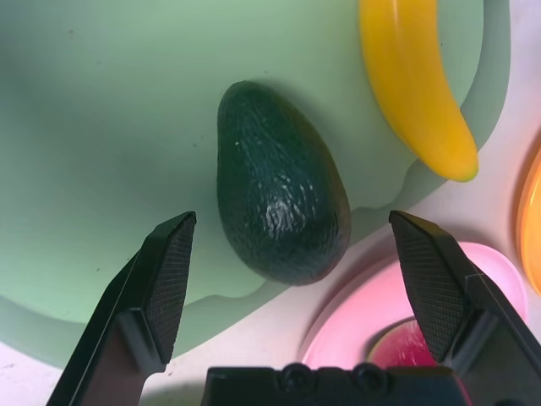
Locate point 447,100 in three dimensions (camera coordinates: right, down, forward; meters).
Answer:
(0.096, -0.054, 0.175)

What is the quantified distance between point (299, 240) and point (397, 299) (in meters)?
0.12

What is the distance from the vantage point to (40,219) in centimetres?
14.7

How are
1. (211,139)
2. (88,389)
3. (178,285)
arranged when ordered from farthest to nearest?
1. (211,139)
2. (178,285)
3. (88,389)

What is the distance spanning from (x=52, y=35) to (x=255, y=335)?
177 millimetres

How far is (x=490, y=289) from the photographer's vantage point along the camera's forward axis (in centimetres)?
8.0

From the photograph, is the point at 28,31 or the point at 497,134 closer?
the point at 28,31

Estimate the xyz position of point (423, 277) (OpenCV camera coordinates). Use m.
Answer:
(0.048, 0.023, 0.101)

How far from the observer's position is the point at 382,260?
21.8 centimetres

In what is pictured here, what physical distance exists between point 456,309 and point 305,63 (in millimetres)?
133

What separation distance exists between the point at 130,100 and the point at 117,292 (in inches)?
3.71

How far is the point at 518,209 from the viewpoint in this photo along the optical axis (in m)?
0.24

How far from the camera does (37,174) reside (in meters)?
0.14

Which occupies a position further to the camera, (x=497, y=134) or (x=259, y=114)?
(x=497, y=134)

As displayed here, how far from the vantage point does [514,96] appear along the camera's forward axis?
217 mm

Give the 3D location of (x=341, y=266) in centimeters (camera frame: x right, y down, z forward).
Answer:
(4.8, 4.1, 21.3)

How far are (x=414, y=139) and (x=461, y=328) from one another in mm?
125

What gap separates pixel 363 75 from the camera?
0.18m

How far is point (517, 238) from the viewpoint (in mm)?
245

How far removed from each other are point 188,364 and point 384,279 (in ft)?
0.42

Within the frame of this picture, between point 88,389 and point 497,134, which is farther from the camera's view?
point 497,134

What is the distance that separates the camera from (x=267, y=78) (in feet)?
0.54

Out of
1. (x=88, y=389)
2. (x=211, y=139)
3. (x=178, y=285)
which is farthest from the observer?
(x=211, y=139)
